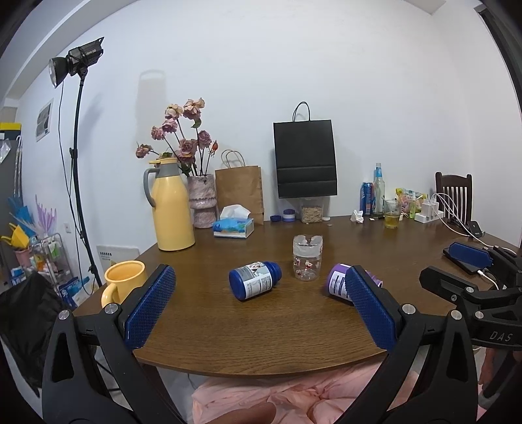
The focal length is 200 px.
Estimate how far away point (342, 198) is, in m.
0.91
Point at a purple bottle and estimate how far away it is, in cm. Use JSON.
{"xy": [339, 284], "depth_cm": 31.7}
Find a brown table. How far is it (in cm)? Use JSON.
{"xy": [228, 326], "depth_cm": 28.4}
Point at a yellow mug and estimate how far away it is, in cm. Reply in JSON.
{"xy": [124, 284], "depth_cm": 27.7}
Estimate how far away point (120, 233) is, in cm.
100.3
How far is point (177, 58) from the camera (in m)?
0.80
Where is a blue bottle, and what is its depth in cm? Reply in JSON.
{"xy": [254, 280], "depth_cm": 34.5}
